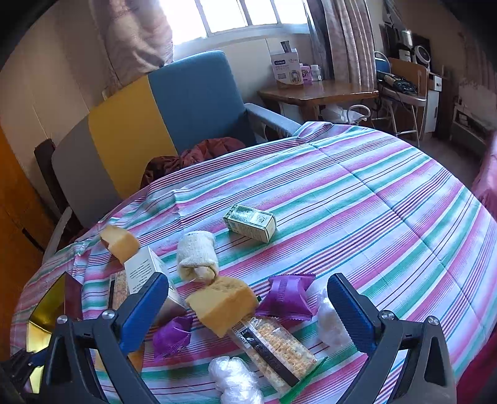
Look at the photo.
With axes x right, y forward, z up, give the vector in centimetres that goes from the camera to the yellow sponge.
=> (-2.4, 16.6, -8.3)
Relative to the camera, what is the 3D location of the cracker pack? Give three values in centimetres along the axes x right, y forward, z up.
=> (2.4, 14.8, -12.2)
